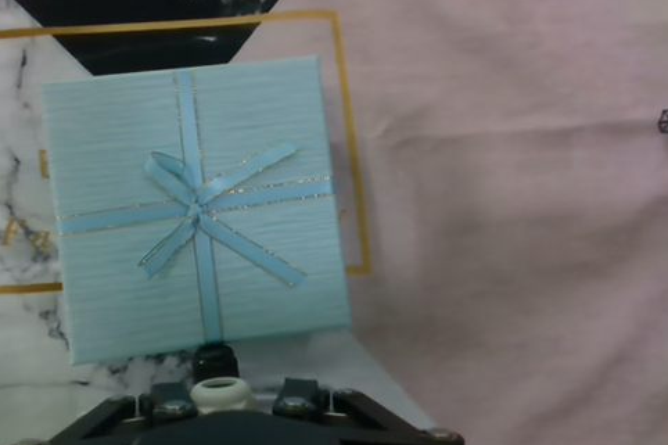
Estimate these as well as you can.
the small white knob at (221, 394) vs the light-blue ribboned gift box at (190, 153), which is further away the light-blue ribboned gift box
